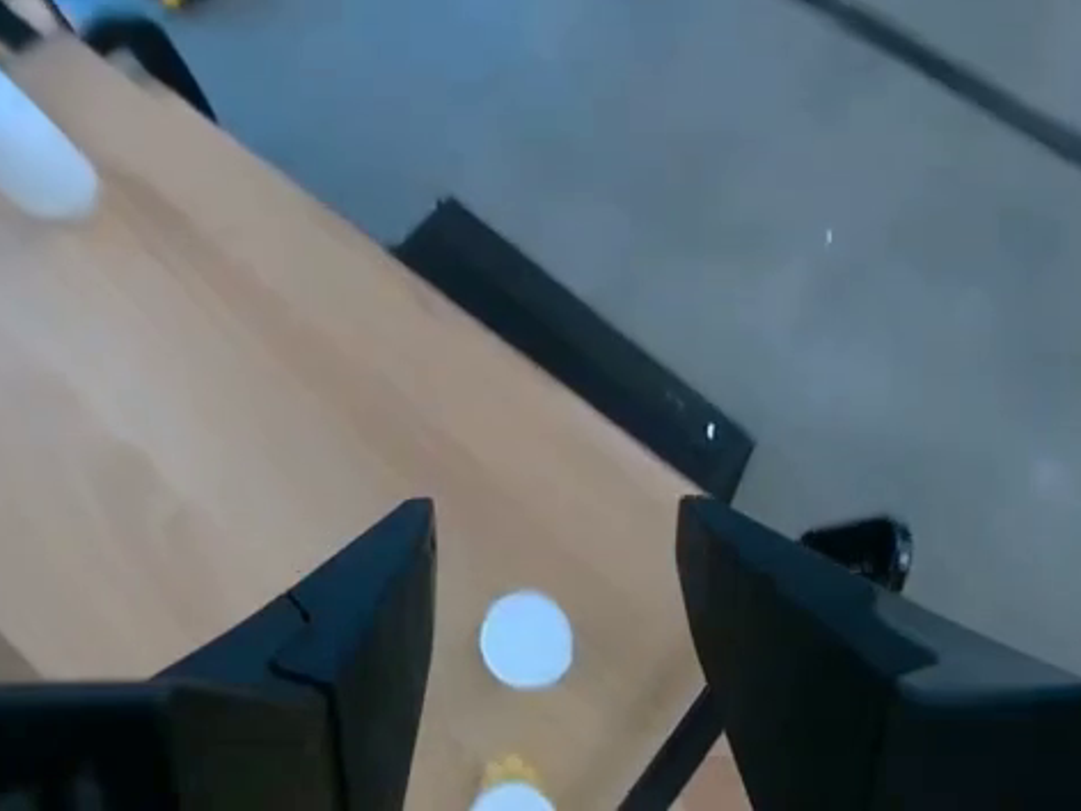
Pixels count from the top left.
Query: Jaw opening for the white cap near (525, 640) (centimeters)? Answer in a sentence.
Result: The white cap near (525, 640) is approximately 2.6 centimeters in width.
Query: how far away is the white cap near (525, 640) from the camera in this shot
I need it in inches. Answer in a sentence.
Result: The white cap near (525, 640) appears at a camera distance of 8.3 inches.
